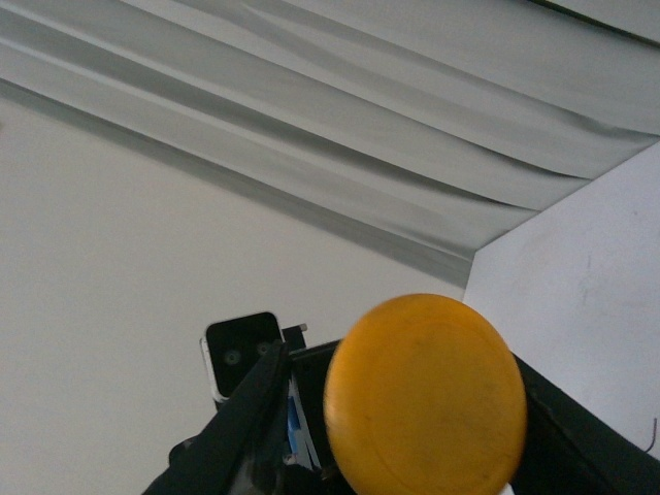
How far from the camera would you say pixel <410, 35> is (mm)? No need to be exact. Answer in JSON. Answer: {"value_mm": 430}
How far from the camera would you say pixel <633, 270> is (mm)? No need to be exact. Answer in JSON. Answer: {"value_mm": 462}
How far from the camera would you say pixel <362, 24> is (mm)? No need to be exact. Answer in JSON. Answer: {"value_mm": 432}
